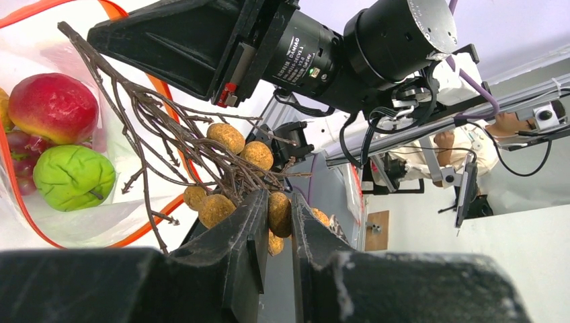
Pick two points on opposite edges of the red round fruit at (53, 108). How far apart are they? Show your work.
Physical span ≈ 6.6 cm
Opposite edges: (43, 136), (67, 75)
Apparent span = √((67 - 43)² + (136 - 75)²) = 66 px
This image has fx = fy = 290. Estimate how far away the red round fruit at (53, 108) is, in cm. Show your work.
Depth = focal length · physical span / apparent span = 290 · 6.6 / 66 = 29.0 cm
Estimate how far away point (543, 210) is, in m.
2.273
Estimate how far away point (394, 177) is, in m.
1.585
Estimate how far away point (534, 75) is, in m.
0.705
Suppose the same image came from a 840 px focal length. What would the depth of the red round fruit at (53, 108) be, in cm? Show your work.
Depth = focal length · physical span / apparent span = 840 · 6.6 / 66 = 84.0 cm
